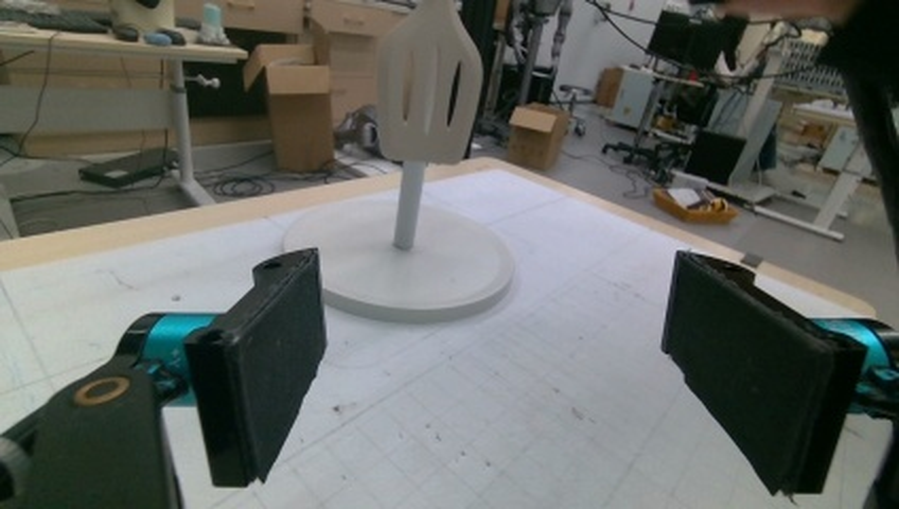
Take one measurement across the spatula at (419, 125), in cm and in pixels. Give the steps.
Actual size ≈ 7.2 cm
Edge pixels: (380, 125), (471, 125)
Apparent size = 471 - 380 = 91 px
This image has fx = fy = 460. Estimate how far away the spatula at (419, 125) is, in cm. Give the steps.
Depth = focal length × actual size / apparent size = 460 × 7.2 / 91 = 36.4 cm
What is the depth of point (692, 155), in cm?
322.7
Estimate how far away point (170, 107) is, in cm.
179.9
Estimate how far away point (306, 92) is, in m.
2.170
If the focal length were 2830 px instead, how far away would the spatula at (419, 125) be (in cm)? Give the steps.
Depth = focal length × actual size / apparent size = 2830 × 7.2 / 91 = 223.9 cm
